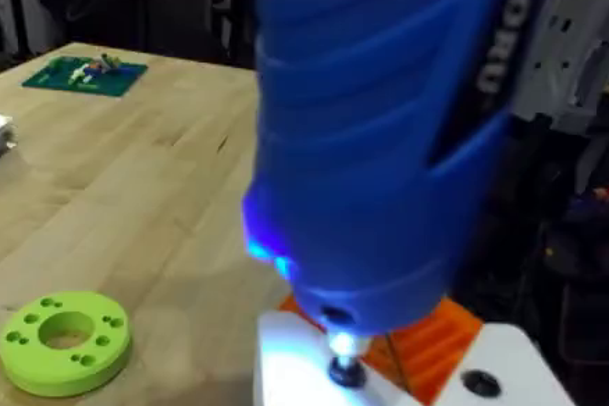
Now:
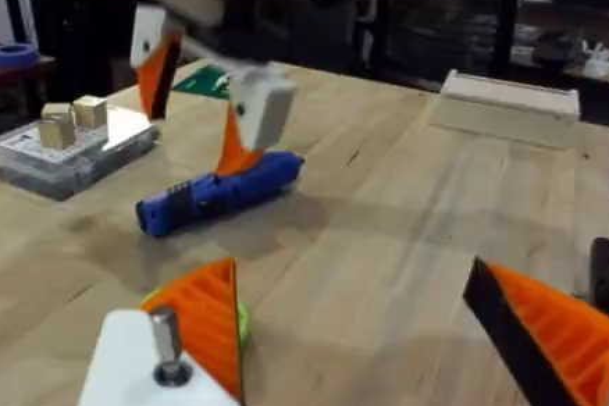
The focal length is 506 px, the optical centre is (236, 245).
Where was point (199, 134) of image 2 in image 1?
[57, 131]
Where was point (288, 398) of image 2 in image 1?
[179, 400]
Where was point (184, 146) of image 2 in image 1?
[41, 146]
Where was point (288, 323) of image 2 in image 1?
[172, 322]
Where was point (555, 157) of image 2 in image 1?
hidden
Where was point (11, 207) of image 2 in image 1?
out of view
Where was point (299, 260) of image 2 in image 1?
[177, 255]
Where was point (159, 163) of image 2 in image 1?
[14, 166]
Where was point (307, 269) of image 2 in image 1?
[186, 263]
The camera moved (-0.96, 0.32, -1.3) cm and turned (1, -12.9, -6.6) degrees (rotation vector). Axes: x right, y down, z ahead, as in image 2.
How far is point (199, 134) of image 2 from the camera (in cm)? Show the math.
Same point in image 1: (57, 131)
Lens distortion: small
With the camera's turn undone = (57, 131) rotated by (-1, 12.9, 6.6) degrees = (191, 133)
Shift in x = 191 - 199 = -8 px, too small to triangulate
Depth by eye ~ 71.6 cm
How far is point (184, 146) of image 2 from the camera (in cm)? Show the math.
Same point in image 1: (41, 146)
Lens distortion: small
With the camera's turn undone = (41, 146) rotated by (-1, 12.9, 6.6) degrees = (175, 146)
Shift in x = 175 - 184 = -9 px, too small to triangulate
Depth by eye ~ 67.9 cm
